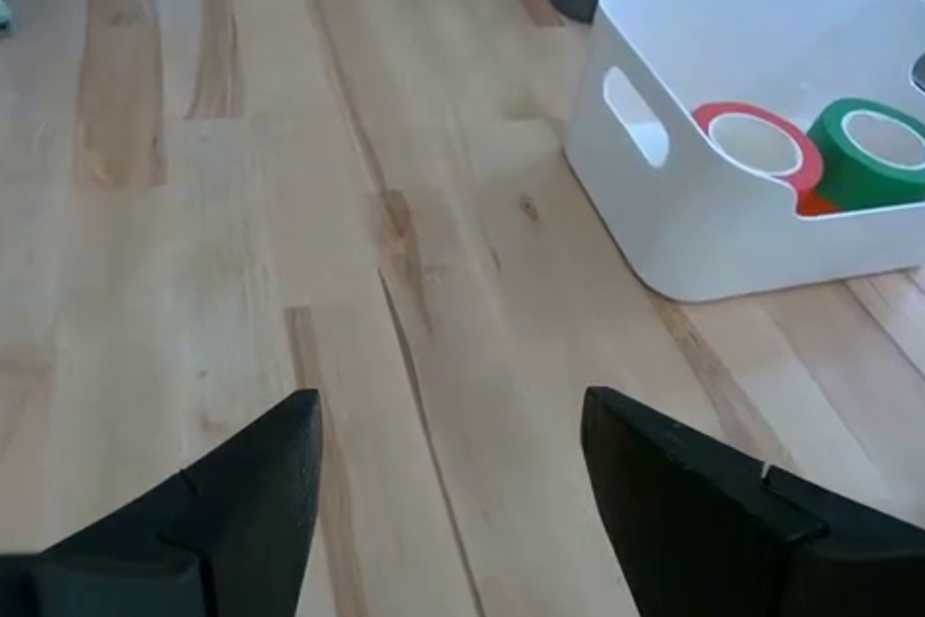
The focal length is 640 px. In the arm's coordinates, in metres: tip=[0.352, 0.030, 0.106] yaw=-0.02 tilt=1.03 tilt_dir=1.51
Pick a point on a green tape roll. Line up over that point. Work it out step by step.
Green tape roll: pixel (881, 153)
Spot straight below the gripper: (417, 607)
Error right in the picture ≈ 0.219 m
Error up in the picture ≈ 0.192 m
Picture right, in the arm's axes = (cos(yaw), sin(yaw)) = (cos(-0.02), sin(-0.02)) = (1.000, -0.020)
Picture up, in the arm's axes = (-sin(yaw), cos(yaw)) = (0.020, 1.000)
Move = error right × picture right + error up × picture up = 0.219 × (1.000, -0.020) + 0.192 × (0.020, 1.000) = (0.223, 0.188) m
Goal = tip + move = (0.352, 0.030) + (0.223, 0.188) = (0.575, 0.218) m
Distance to move = √(0.223² + 0.188²) = 0.292 m
Lined up before the move (within 0.02 m)? 0.292 ≥ 0.02, so no
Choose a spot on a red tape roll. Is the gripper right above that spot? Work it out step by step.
Red tape roll: pixel (756, 143)
Spot straight below the gripper: (417, 607)
Error right in the picture ≈ 0.155 m
Error up in the picture ≈ 0.189 m
Picture right, in the arm's axes = (cos(yaw), sin(yaw)) = (cos(-0.02), sin(-0.02)) = (1.000, -0.020)
Picture up, in the arm's axes = (-sin(yaw), cos(yaw)) = (0.020, 1.000)
Move = error right × picture right + error up × picture up = 0.155 × (1.000, -0.020) + 0.189 × (0.020, 1.000) = (0.159, 0.186) m
Goal = tip + move = (0.352, 0.030) + (0.159, 0.186) = (0.511, 0.216) m
Distance to move = √(0.159² + 0.186²) = 0.245 m
Lined up (within 0.02 m)? 0.245 ≥ 0.02, so no
